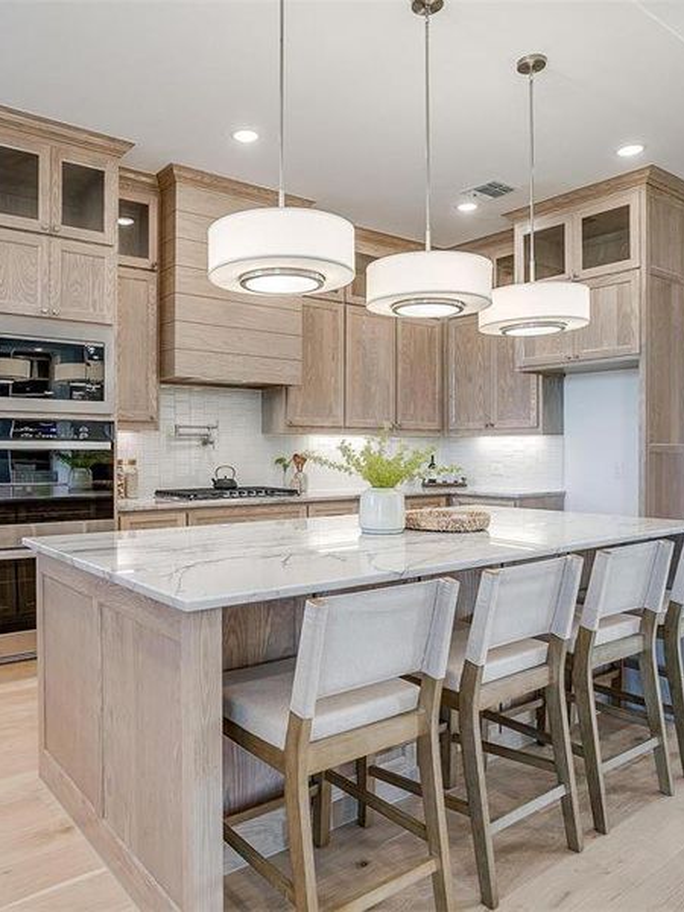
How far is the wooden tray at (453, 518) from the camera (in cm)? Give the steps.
Endpoints: (405, 519), (490, 519)
Real span ≈ 33.3 cm
Apparent span = 490 - 405 = 85 px
Focal length ≈ 710 px
Distance = focal length × real span / apparent span = 710 × 33.3 / 85 = 278.2 cm
